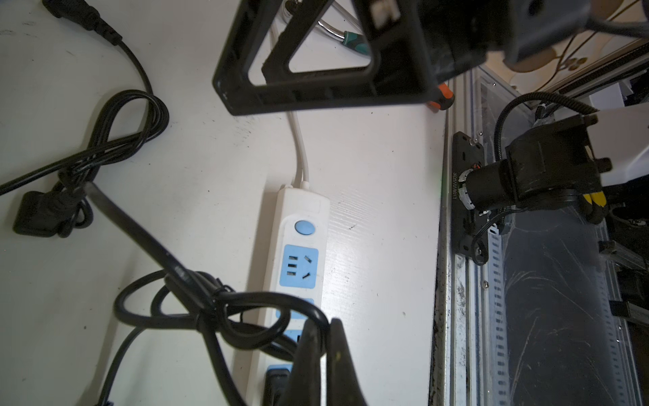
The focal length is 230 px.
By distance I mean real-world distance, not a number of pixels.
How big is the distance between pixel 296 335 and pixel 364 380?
113mm

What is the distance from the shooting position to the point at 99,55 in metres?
0.200

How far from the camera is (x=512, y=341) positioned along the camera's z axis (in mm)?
341

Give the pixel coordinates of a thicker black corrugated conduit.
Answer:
[533, 95]

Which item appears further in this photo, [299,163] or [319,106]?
[299,163]

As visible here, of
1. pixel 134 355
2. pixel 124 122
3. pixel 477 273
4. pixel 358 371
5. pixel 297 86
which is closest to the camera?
pixel 297 86

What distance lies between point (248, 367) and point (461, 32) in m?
0.248

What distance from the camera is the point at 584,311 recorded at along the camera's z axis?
44.4cm

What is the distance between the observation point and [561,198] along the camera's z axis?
24.8 cm

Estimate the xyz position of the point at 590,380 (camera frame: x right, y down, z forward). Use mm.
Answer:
(476, 298, 403)

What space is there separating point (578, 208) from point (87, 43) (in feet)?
2.896

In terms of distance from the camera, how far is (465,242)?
1.094ft

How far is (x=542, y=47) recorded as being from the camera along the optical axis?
2.37 inches

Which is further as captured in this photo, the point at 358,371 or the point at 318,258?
the point at 358,371

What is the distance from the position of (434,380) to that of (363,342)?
0.121 meters

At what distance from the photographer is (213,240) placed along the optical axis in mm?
206

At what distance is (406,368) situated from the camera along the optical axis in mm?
263

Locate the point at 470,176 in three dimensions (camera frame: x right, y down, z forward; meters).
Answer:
(0.224, -0.036, 0.345)
